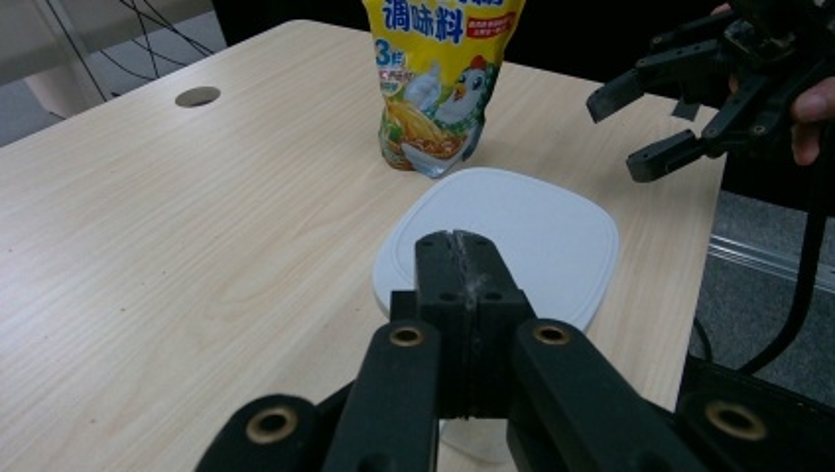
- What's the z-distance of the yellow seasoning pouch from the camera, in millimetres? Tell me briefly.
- Somewhere near 301 millimetres.
